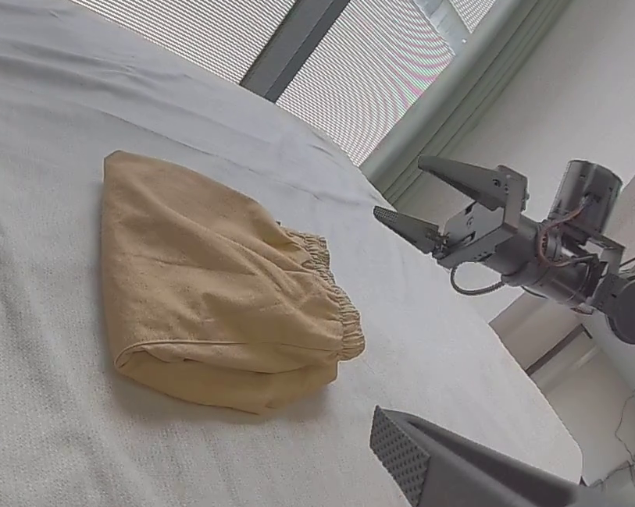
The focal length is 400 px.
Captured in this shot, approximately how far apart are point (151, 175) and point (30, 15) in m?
0.54

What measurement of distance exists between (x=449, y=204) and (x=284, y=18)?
125.9 centimetres

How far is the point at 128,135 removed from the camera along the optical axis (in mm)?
462

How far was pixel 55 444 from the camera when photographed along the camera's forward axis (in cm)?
17.5

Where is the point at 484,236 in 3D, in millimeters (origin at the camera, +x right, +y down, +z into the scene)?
(146, -13, 361)

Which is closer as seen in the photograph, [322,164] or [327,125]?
[322,164]

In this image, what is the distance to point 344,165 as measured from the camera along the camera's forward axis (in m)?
1.42

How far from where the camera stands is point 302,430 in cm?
33.5

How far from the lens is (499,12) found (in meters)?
1.68

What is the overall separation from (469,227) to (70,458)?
368 millimetres

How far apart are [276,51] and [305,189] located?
2.782ft

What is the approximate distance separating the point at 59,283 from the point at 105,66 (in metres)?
0.52

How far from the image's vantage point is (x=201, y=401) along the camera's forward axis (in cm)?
26.8

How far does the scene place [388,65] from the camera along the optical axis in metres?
1.69

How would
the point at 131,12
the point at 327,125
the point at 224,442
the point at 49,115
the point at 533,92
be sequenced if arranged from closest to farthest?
the point at 224,442, the point at 49,115, the point at 131,12, the point at 327,125, the point at 533,92

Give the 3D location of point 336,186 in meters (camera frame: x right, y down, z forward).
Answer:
(0.051, -0.171, 1.056)

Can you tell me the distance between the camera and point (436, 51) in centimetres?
177.2

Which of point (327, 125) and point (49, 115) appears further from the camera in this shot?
point (327, 125)

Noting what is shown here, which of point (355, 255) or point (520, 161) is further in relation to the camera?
point (520, 161)

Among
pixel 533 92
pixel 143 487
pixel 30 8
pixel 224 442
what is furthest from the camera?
pixel 533 92

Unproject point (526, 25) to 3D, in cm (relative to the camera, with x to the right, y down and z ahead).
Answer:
(107.2, -103.3, 178.8)

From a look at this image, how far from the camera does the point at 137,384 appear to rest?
0.24 metres

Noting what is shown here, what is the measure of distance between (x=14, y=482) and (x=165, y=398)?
0.12m
